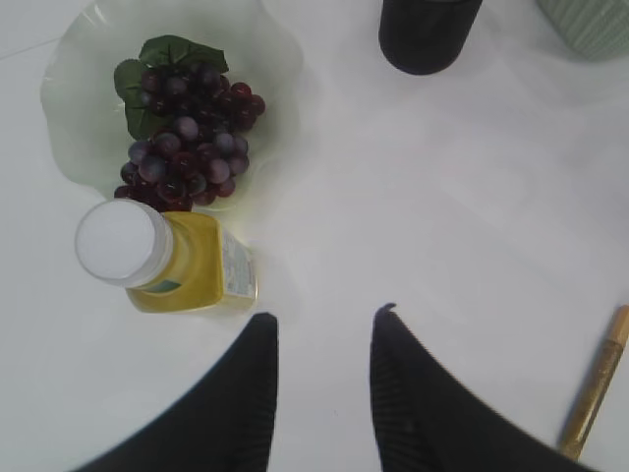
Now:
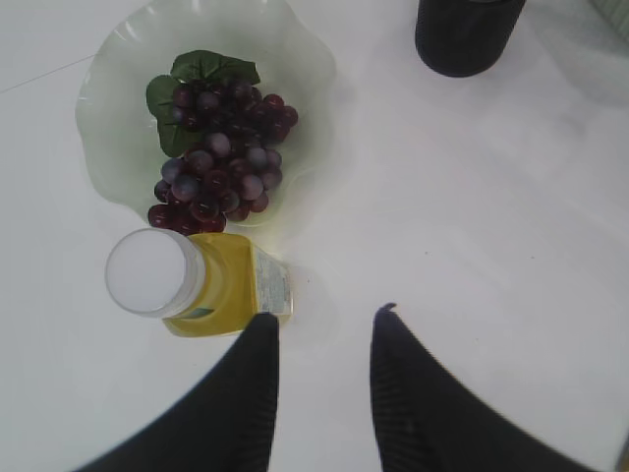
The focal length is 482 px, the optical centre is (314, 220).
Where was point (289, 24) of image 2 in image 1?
[258, 14]
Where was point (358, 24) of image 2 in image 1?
[325, 19]
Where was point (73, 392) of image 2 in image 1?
[31, 375]
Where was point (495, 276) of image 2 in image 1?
[450, 263]
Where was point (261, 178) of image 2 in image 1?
[228, 163]
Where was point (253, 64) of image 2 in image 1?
[221, 52]
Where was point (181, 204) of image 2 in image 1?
[148, 185]
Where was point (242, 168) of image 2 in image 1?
[209, 152]
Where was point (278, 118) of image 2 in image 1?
[246, 106]
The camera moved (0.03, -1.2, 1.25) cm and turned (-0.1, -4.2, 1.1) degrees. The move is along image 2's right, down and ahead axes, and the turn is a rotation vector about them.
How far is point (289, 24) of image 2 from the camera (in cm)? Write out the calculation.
Same point in image 1: (258, 14)
Lens distortion: small
With the camera's turn undone = (258, 14) rotated by (0.1, 4.2, -1.1) degrees = (290, 15)
Parallax in y = 15 - 24 = -9 px, too small to triangulate
Depth ≈ 40.4 cm
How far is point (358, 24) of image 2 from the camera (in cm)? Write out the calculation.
Same point in image 1: (325, 19)
Lens distortion: small
With the camera's turn undone = (325, 19) rotated by (0.1, 4.2, -1.1) degrees = (357, 17)
Parallax in y = 17 - 24 = -7 px, too small to triangulate
Depth ≈ 45.1 cm
